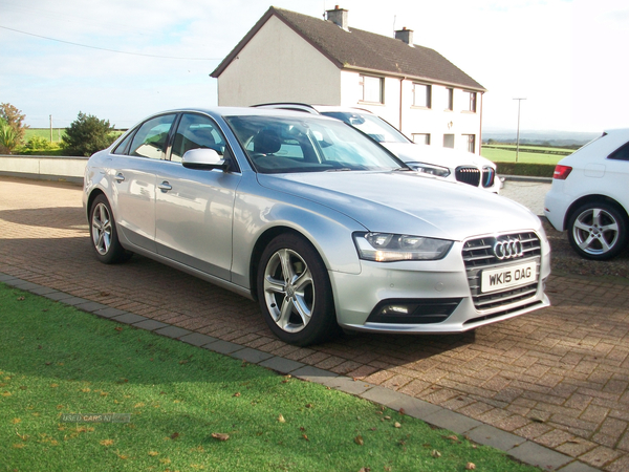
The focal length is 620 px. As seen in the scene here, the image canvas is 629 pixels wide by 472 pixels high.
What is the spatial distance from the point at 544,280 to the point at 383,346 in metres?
1.30

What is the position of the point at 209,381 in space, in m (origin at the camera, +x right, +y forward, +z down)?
(-0.64, 3.72, 0.88)

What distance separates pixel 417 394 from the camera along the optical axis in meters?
3.56

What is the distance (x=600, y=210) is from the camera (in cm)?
752

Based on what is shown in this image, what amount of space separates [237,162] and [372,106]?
3334 centimetres

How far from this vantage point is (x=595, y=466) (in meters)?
2.78

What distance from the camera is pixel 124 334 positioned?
4.58 m

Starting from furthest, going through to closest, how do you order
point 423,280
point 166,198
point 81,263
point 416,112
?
point 416,112 → point 81,263 → point 166,198 → point 423,280

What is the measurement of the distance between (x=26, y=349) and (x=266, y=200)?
1.95 meters

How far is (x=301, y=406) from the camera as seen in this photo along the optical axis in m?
3.38

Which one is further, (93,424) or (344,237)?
(344,237)

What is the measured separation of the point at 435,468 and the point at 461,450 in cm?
22

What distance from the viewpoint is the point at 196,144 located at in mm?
5469

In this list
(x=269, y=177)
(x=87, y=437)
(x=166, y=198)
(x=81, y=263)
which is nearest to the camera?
(x=87, y=437)

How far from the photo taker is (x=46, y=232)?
940cm

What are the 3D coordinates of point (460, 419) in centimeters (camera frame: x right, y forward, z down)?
(77, 324, 96)

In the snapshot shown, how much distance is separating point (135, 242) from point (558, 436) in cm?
438

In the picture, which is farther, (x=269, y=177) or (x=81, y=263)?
(x=81, y=263)

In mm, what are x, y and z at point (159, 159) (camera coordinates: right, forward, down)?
(-1467, 5836, -721)

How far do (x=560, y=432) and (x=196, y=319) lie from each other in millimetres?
2932

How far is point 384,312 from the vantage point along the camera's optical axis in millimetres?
3859

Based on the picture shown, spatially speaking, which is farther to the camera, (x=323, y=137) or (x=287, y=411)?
(x=323, y=137)

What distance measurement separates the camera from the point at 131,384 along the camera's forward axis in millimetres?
3656
